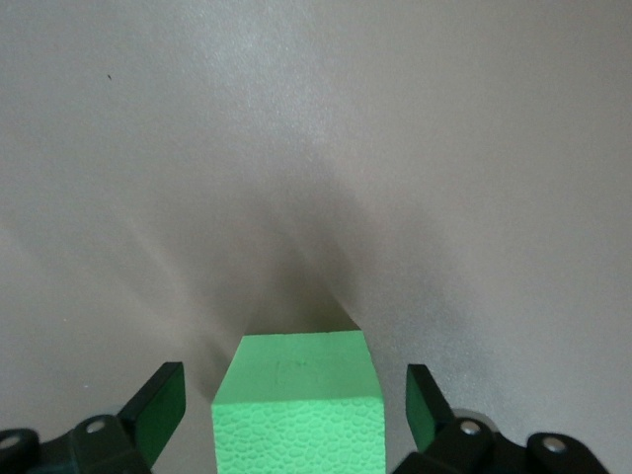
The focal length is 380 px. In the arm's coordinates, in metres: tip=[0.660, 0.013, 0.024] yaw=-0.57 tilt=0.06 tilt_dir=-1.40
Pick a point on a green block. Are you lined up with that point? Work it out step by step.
Green block: at (297, 407)
Going straight down, the gripper lands at: (295, 385)
Gap right in the picture ≈ 0.001 m
Gap up in the picture ≈ 0.009 m, ignoring height (the point only appears below the landing spot because of the viewpoint)
Picture right, in the arm's axes = (cos(yaw), sin(yaw)) = (cos(-0.57), sin(-0.57)) = (0.842, -0.540)
Picture up, in the arm's axes = (-sin(yaw), cos(yaw)) = (0.540, 0.842)
Move = gap right * picture right + gap up * picture up = 0.001 * (0.842, -0.540) + 0.009 * (0.540, 0.842) = (0.006, 0.007) m
Target = tip + move = (0.660, 0.013) + (0.006, 0.007) = (0.666, 0.020) m
Distance to move = sqrt(0.006^2 + 0.007^2) = 0.009 m
Lined up (within 0.02 m)? 0.009 < 0.02, so yes
